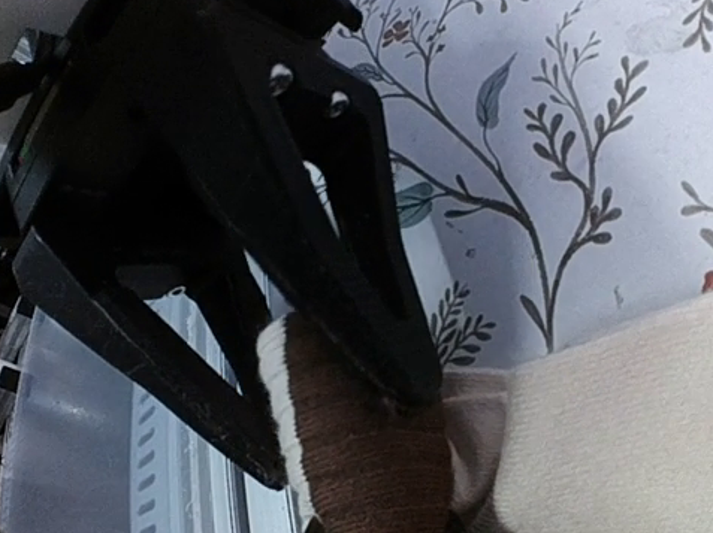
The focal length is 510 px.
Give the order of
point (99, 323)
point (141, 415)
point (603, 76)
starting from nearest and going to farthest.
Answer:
point (99, 323) → point (603, 76) → point (141, 415)

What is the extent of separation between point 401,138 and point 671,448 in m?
0.13

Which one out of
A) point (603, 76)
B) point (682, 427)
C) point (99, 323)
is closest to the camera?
point (682, 427)

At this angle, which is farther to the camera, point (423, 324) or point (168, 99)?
point (423, 324)

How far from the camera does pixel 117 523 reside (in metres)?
0.20

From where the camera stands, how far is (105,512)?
0.702ft

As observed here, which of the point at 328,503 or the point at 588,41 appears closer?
the point at 328,503

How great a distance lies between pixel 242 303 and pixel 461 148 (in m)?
0.07

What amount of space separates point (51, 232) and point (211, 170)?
4.6cm

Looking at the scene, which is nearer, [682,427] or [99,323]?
[682,427]

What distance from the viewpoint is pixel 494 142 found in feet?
0.44

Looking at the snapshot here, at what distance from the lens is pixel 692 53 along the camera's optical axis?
99 millimetres

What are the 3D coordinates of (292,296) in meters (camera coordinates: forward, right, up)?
(0.084, -0.011, -0.005)

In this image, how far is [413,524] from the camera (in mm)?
71

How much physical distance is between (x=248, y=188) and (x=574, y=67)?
9.9 cm

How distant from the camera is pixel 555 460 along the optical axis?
0.275ft

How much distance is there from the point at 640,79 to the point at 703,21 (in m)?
0.03

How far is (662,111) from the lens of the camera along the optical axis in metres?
0.10

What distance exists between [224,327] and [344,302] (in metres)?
0.06

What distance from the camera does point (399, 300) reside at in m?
0.10

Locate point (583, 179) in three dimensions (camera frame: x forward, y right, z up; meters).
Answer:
(0.110, 0.053, 0.020)

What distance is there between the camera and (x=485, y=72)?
14.9 cm

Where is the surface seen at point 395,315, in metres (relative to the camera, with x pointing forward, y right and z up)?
(0.098, 0.007, -0.009)
